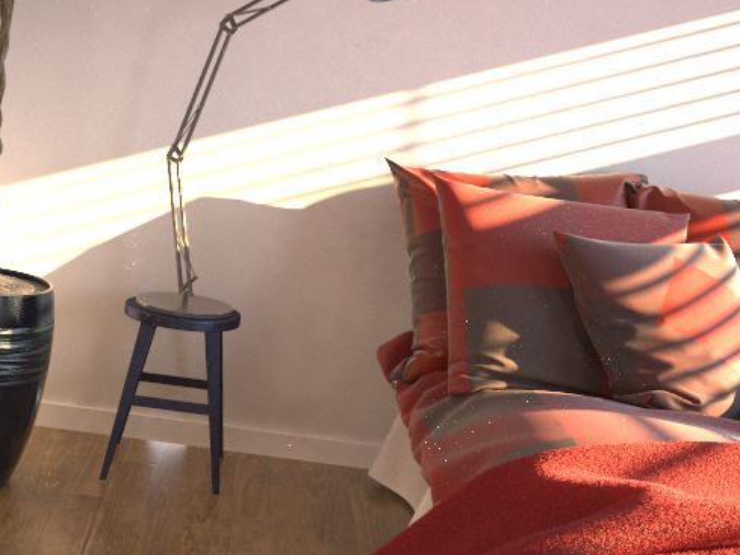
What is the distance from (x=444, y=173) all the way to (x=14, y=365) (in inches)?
52.5

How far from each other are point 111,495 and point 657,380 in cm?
146

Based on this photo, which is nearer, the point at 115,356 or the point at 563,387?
the point at 563,387

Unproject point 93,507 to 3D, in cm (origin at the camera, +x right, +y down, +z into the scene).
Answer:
(-73, 60, 349)

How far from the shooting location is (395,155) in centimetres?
406

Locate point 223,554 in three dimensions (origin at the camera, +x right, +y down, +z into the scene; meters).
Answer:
(-0.36, 0.69, 3.32)

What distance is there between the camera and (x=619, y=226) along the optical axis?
3651mm

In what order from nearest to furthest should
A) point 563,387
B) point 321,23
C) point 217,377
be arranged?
point 563,387 → point 217,377 → point 321,23

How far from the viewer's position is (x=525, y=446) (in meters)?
2.88

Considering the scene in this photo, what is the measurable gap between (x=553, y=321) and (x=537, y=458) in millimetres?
875

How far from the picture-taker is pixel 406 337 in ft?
13.0

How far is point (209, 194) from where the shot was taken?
159 inches

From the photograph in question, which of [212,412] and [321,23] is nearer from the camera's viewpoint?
[212,412]

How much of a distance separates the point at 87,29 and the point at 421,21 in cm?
100

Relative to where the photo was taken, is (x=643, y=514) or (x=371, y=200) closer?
(x=643, y=514)

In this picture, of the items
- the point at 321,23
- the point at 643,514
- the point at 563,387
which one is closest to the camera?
the point at 643,514

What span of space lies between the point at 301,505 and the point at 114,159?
1.18 metres

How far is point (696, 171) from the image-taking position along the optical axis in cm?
414

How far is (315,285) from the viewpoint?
162 inches

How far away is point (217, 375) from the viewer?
146 inches

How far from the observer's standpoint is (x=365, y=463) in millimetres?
4202

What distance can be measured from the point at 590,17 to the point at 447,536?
2.04 meters

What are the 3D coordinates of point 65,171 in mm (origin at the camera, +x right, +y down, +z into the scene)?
(-922, -321, 3996)
